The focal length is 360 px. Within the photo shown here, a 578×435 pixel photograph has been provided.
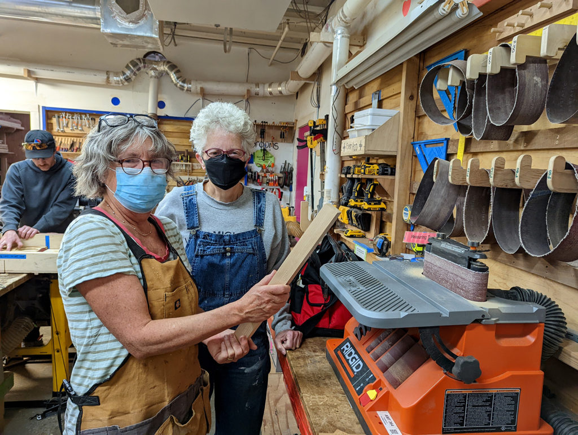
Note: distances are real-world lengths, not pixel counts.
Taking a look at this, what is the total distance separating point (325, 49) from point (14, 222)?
10.7 feet

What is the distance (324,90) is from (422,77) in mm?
2430

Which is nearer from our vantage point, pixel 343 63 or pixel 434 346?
pixel 434 346

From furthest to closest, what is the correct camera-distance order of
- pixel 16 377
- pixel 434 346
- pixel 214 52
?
pixel 214 52 > pixel 16 377 > pixel 434 346

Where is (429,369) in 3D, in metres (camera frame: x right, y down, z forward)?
(0.34, 0.37, 0.88)

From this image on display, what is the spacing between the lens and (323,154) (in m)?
4.22

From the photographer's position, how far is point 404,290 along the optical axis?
94cm

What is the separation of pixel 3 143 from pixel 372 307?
23.6 feet

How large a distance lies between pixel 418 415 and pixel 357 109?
2867 millimetres

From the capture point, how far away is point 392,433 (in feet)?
2.81

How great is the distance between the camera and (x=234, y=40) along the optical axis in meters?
5.62

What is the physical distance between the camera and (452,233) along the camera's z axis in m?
1.44

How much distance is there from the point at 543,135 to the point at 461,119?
1.08 ft

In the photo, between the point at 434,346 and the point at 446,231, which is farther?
the point at 446,231

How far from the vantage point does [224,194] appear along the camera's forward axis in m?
1.50

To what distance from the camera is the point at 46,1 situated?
4.14 metres

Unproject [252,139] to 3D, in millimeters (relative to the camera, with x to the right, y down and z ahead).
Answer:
(-158, -337, 1552)

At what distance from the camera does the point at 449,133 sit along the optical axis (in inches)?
72.2

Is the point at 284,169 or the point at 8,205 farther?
the point at 284,169

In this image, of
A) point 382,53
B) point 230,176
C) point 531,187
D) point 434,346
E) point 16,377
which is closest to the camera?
point 434,346

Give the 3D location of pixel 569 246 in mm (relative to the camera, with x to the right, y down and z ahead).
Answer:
(732, 75, 937)

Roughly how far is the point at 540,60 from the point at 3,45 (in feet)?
23.3

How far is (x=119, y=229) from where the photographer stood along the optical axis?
98 cm
